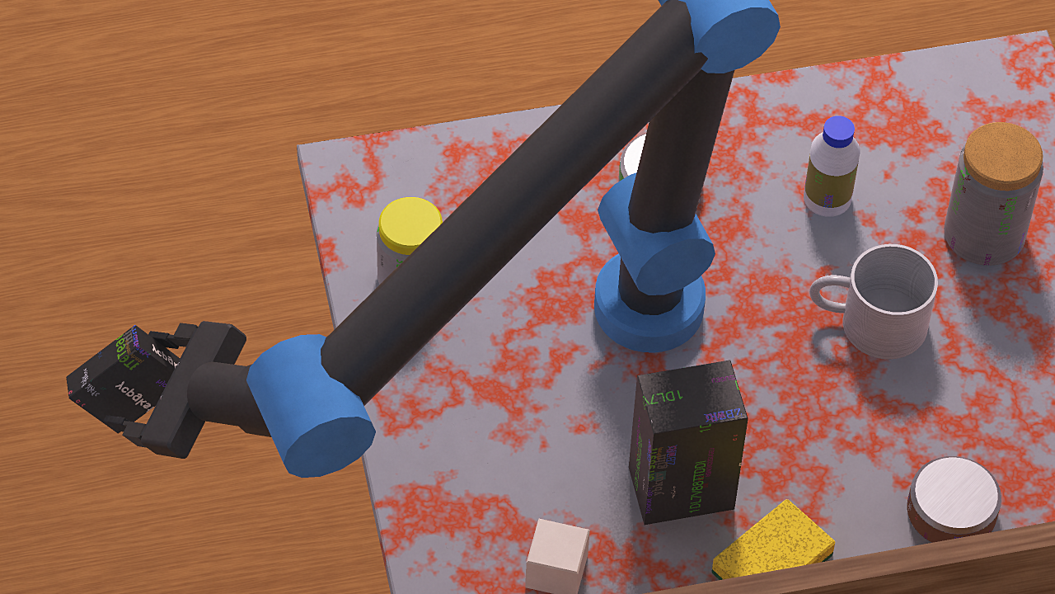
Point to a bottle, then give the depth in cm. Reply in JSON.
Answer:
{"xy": [832, 168], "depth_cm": 308.5}

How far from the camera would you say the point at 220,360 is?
2740mm

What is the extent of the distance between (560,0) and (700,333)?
1353 mm

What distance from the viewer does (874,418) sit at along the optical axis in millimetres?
3012

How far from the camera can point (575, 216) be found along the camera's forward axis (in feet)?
10.310

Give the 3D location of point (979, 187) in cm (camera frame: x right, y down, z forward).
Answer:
(43.6, -10.5, 302.4)

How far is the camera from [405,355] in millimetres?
2633

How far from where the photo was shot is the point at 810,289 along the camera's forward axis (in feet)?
9.979

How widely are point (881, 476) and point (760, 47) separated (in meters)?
0.480

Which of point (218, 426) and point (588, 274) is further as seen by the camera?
point (218, 426)

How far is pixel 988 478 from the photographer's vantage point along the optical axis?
2.936m

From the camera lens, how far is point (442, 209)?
3.144m

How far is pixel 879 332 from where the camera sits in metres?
3.018

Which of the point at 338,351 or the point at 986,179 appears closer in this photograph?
the point at 338,351

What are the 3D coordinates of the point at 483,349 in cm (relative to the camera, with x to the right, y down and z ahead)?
(-4.3, 5.1, 304.8)

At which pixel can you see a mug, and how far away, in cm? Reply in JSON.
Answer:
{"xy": [884, 300], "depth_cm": 308.7}

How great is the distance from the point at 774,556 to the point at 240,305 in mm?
1304

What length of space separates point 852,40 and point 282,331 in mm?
907

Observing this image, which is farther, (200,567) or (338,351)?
(200,567)
